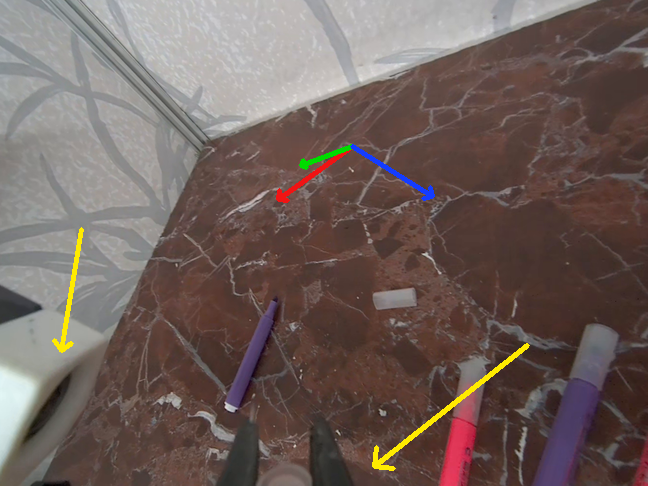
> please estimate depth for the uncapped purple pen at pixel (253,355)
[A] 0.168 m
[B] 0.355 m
B
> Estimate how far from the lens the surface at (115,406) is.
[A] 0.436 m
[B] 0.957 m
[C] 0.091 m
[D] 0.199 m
A
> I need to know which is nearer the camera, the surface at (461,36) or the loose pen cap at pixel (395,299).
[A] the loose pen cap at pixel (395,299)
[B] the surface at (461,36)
A
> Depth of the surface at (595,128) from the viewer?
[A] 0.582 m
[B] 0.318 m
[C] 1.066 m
B
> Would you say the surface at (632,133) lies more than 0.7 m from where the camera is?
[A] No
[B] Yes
A
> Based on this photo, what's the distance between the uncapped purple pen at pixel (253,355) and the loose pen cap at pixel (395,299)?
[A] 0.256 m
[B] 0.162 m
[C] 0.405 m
B
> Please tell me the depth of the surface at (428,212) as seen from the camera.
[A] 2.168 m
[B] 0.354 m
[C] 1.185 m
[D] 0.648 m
B
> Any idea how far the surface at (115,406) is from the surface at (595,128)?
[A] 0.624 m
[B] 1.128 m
A
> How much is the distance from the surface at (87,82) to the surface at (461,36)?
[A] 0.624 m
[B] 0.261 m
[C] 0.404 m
A
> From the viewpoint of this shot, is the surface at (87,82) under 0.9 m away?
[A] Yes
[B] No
A
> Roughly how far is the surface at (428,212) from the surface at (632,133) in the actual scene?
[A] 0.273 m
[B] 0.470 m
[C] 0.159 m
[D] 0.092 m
C
